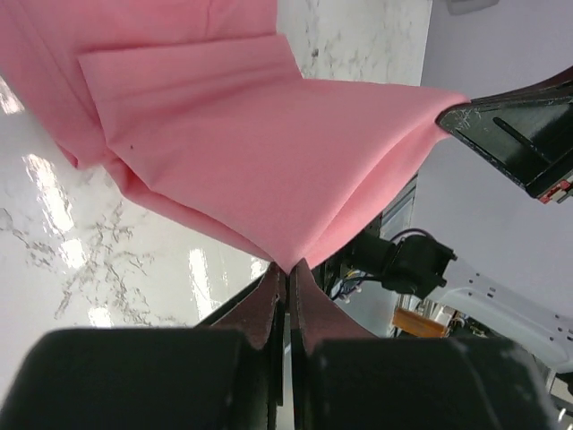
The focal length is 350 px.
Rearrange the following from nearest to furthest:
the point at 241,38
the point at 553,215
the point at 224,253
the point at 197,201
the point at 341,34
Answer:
the point at 197,201 < the point at 241,38 < the point at 224,253 < the point at 341,34 < the point at 553,215

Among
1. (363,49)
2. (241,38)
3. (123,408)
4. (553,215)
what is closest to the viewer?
(123,408)

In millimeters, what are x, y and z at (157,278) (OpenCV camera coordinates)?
(-110, 50, 286)

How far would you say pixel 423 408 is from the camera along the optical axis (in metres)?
0.029

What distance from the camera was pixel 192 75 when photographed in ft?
0.796

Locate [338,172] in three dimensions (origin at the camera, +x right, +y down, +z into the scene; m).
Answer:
(0.022, -0.021, 0.167)

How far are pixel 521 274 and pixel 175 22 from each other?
821mm

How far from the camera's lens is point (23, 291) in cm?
20.7

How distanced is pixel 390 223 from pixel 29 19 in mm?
672

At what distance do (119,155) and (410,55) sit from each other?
0.526 metres

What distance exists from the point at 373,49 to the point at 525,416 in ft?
1.669

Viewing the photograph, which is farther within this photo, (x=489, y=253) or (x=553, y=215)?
(x=489, y=253)

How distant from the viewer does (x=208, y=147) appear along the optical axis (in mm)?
204

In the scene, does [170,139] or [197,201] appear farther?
[170,139]

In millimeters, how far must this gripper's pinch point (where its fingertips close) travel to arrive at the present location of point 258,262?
252

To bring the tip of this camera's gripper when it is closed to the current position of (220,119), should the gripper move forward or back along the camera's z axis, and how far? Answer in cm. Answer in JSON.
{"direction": "forward", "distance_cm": 7.4}

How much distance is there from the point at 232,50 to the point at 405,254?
0.369 m

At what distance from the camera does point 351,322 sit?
78mm

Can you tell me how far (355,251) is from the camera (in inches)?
22.13

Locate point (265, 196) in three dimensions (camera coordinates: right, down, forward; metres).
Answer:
(-0.012, -0.009, 0.163)

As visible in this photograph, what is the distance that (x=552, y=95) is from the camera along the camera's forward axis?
0.731 ft

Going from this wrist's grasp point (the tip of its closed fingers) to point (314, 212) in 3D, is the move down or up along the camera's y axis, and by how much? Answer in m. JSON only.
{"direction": "up", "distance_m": 0.020}

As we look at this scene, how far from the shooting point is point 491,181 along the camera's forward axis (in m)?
0.715

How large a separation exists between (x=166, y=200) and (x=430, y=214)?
0.746 meters

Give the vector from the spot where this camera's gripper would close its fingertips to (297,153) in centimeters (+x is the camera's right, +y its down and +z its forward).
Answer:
(0.5, -5.1, 3.5)

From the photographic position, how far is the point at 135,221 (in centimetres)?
25.5

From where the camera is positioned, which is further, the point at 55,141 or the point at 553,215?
the point at 553,215
